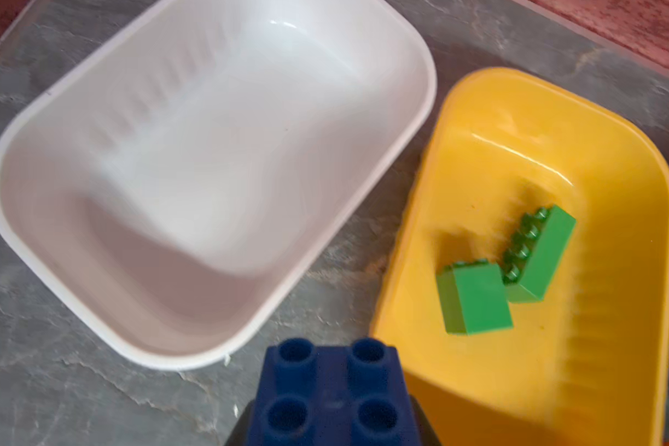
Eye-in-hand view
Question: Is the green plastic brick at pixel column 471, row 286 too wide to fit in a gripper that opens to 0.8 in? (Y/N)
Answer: Y.

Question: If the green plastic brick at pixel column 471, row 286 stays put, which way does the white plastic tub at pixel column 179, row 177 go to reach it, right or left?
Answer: right

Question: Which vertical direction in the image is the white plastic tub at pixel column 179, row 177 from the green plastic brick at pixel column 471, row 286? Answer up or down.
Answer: up

